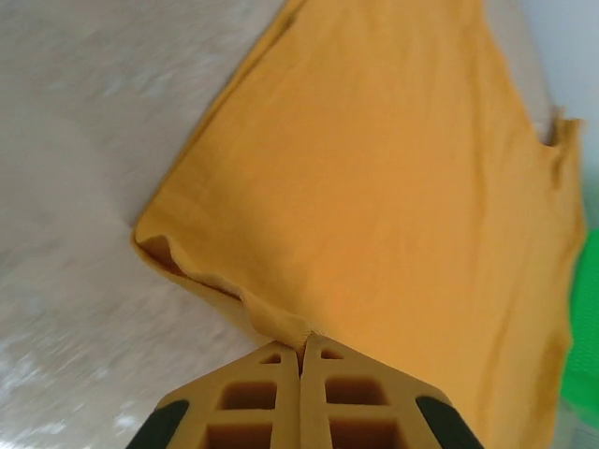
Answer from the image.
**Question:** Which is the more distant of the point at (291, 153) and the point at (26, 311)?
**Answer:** The point at (291, 153).

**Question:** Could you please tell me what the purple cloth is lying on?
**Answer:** The cloth is orange-yellow, on a grey surface.

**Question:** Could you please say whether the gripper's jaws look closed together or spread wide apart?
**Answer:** The gripper's jaws look closed together.

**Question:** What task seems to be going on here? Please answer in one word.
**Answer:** Folding

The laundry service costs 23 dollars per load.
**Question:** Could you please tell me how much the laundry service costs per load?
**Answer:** The laundry service costs 23 dollars per load.

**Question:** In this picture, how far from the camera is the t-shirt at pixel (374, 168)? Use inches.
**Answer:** Approximately 10.9 in.

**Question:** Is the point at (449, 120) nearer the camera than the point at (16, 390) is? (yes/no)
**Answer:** No.

